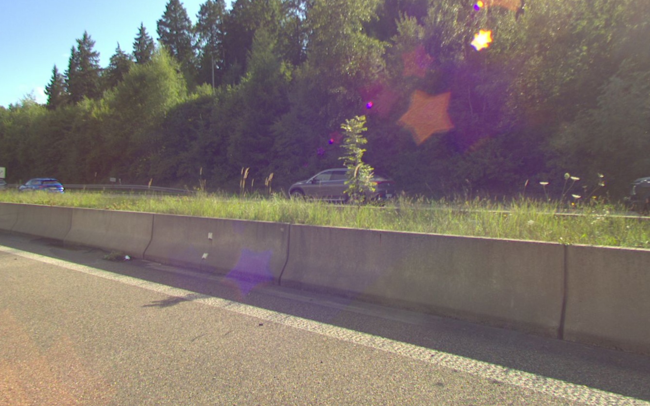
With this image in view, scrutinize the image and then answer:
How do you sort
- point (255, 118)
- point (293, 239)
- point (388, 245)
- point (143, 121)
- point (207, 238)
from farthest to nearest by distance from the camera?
1. point (143, 121)
2. point (255, 118)
3. point (207, 238)
4. point (293, 239)
5. point (388, 245)

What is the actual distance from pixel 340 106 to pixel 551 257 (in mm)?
27161

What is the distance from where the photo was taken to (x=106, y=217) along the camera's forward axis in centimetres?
1011

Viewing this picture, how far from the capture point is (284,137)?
36288 millimetres

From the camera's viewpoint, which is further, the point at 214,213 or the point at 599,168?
the point at 599,168

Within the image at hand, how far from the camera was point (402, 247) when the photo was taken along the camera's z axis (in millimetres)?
5790

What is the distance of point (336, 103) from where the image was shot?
3222 centimetres

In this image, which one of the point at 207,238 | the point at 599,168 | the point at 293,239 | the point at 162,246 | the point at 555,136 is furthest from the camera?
the point at 555,136

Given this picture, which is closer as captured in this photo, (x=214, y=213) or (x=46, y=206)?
(x=214, y=213)

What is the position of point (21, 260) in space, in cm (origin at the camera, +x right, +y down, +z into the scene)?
(-587, 108, 893)

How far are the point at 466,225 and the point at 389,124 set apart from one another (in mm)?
25461

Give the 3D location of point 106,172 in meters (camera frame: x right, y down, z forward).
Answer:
(-27.12, -3.68, 57.56)

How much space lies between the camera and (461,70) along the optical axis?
26.4m

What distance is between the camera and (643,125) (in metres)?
22.1

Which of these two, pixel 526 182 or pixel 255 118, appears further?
pixel 255 118

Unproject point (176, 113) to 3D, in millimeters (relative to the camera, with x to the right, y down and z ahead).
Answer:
(-14520, -8527, 45789)

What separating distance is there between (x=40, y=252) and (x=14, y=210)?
485cm

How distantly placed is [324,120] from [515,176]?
43.0 feet

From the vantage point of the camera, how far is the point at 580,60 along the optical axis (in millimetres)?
25483

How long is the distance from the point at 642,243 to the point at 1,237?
565 inches

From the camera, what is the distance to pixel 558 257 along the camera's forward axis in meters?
4.81

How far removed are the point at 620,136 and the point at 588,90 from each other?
12.0ft

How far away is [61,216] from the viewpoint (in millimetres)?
11431
